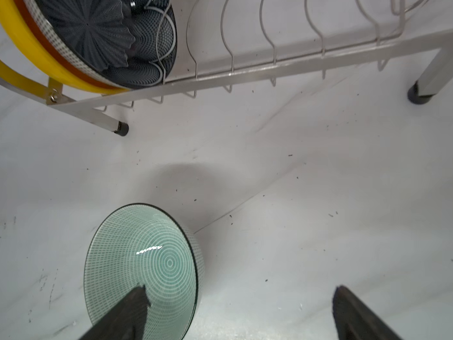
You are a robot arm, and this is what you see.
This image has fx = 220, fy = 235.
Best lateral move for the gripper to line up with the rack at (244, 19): right.
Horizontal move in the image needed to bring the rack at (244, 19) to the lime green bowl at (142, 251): left.
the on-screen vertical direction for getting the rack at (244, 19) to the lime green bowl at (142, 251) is down
